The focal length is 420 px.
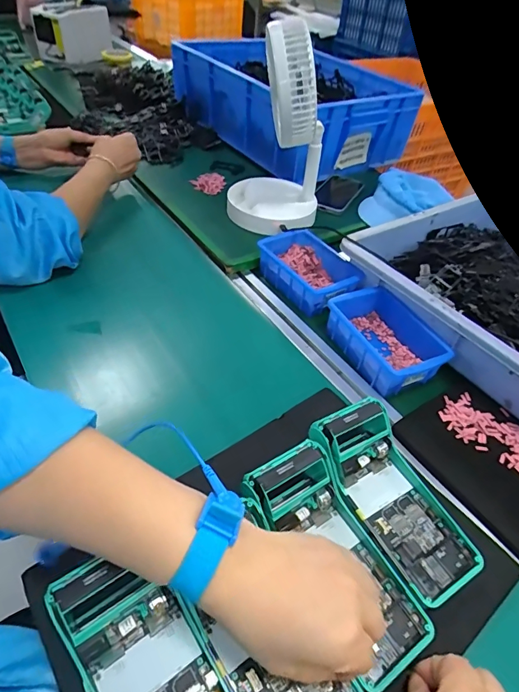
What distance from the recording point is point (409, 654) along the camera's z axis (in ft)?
1.015

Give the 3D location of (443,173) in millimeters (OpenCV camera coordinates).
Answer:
(569, -533, 1305)

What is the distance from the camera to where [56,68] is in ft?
3.756

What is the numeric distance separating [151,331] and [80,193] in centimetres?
25.0

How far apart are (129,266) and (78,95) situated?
62.9cm

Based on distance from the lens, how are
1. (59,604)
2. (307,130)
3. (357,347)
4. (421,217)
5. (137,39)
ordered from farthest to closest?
(137,39) > (421,217) > (307,130) > (357,347) > (59,604)

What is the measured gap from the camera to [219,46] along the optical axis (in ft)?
3.231

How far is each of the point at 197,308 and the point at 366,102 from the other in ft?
1.538

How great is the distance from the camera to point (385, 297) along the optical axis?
1.881 ft

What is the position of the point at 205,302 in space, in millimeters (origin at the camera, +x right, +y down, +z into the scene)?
(-95, -77, 748)

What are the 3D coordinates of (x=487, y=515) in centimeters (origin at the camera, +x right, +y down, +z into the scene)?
(22.0, 16.3, 40.7)

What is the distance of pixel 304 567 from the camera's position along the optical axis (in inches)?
10.15

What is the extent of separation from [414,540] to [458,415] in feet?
0.553

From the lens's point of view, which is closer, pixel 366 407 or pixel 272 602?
pixel 272 602

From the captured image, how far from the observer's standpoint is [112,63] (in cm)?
116.4

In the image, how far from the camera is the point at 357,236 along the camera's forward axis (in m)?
0.606

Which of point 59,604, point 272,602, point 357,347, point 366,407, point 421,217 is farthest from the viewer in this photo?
point 421,217

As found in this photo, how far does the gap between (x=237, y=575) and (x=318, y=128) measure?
1.937ft

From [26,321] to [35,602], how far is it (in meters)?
0.393

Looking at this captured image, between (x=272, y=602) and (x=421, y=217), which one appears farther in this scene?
(x=421, y=217)

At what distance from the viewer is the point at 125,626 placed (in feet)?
0.961

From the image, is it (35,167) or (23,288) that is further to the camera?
(35,167)

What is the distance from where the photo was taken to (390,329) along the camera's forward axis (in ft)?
1.897
